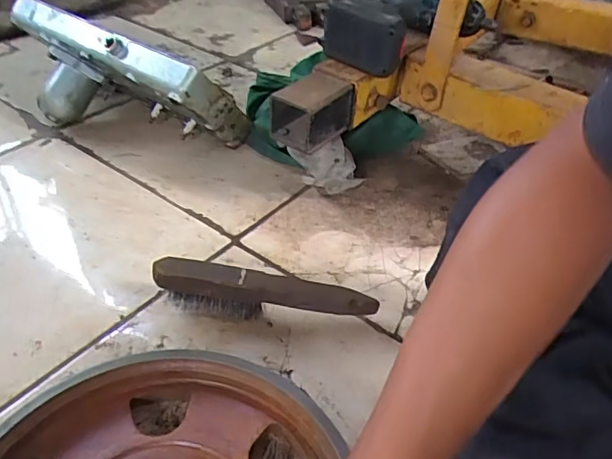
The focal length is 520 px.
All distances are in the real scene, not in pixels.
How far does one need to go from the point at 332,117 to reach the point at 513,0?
529 mm

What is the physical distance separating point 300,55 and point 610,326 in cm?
89.1

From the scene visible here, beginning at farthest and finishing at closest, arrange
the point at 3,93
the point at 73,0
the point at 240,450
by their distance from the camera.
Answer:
the point at 73,0
the point at 3,93
the point at 240,450

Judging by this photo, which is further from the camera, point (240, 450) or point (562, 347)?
point (240, 450)

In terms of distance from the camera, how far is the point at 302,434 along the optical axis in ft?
1.465

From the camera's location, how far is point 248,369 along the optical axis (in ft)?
1.552

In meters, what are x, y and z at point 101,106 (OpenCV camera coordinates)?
(-0.349, -0.210, 0.891)

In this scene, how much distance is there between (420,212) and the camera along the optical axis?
0.736 metres

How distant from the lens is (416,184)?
790mm

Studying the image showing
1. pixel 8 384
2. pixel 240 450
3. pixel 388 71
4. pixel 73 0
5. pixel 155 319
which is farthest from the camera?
pixel 73 0

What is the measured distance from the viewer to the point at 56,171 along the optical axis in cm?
73.8

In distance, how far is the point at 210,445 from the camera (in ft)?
1.455

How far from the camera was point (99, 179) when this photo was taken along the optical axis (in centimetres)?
74.5

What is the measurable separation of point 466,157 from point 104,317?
0.588m

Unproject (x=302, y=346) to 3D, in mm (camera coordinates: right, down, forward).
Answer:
(-4, 124, 554)

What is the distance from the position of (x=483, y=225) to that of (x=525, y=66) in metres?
0.959

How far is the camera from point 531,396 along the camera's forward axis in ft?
1.120

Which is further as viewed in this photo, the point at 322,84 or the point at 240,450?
the point at 322,84

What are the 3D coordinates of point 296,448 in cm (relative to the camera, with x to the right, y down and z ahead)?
(-0.8, 19.1, 45.7)

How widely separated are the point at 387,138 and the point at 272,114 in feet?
0.669

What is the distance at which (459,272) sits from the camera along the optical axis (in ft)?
1.005

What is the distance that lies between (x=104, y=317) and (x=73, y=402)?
0.433 feet
